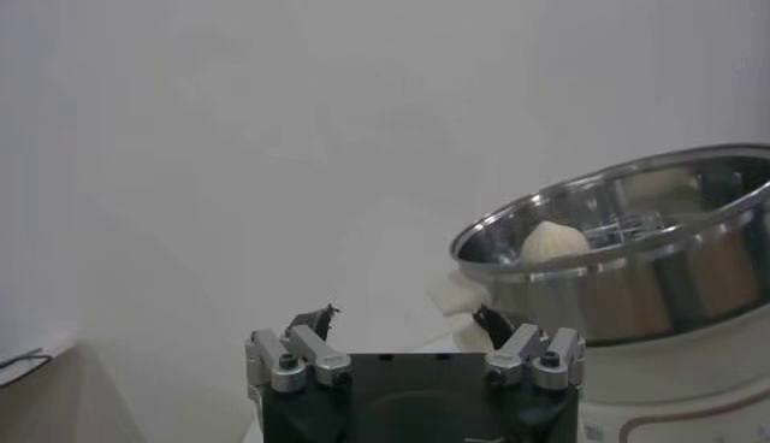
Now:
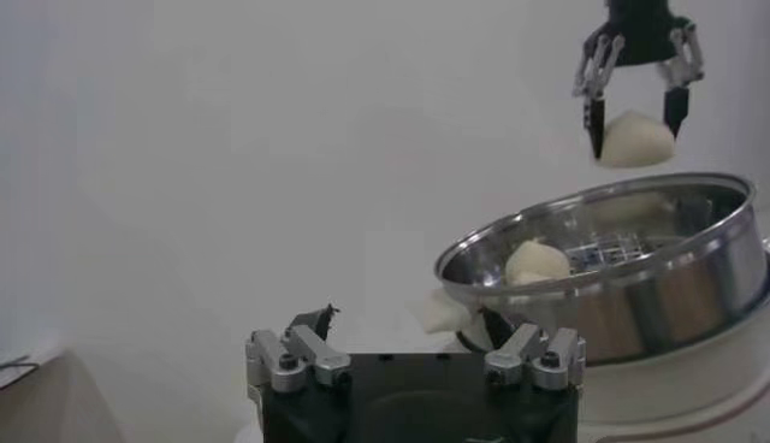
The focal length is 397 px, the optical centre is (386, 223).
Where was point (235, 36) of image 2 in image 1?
[239, 22]
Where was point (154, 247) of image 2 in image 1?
[164, 238]
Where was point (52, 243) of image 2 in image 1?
[62, 236]
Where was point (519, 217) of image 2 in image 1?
[537, 197]
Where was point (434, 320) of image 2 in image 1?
[452, 301]
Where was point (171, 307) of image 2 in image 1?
[182, 298]
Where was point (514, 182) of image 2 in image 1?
[527, 165]
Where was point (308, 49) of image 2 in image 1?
[314, 34]
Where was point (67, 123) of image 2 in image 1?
[74, 114]
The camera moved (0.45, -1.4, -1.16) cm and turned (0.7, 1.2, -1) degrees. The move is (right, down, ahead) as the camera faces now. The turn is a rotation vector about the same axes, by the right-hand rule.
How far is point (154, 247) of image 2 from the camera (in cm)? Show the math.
Same point in image 1: (164, 238)
Lens distortion: small
Corrected for the turn = (164, 238) rotated by (-0.7, -1.2, 1) degrees = (153, 239)
Parallax in y = 239 − 247 = -8 px, too small to triangulate
Depth ≈ 66.6 cm
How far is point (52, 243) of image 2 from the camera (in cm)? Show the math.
Same point in image 1: (62, 236)
Lens distortion: small
Corrected for the turn = (62, 236) rotated by (-0.7, -1.2, 1) degrees = (48, 235)
Parallax in y = 235 − 243 = -8 px, too small to triangulate
Depth ≈ 64.5 cm
